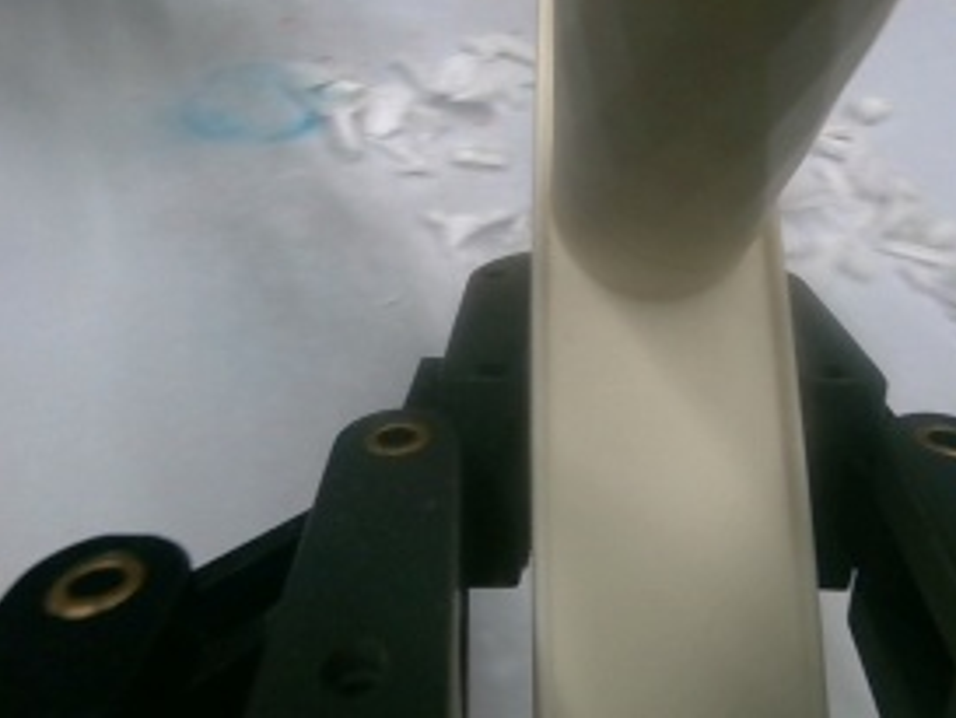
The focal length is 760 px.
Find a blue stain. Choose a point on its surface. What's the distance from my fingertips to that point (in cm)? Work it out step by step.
Where the fingertips would meet: at (629, 341), depth: about 11.2 cm
Blue stain: at (246, 106), depth: about 28.6 cm
Forward = object depth - fingertip depth = 28.6 - 11.2 = 17.4 cm
Right of the fingertips: about -13.1 cm
Down from the fingertips: about -7.8 cm
Total distance = sqrt(forward^2 + right^2 + down^2) = sqrt(17.4^2 + (-13.1)^2 + (-7.8)^2) = 23.1 cm
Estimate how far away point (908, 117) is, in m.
0.340
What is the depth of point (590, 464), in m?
0.076
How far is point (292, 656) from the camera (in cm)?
4.9
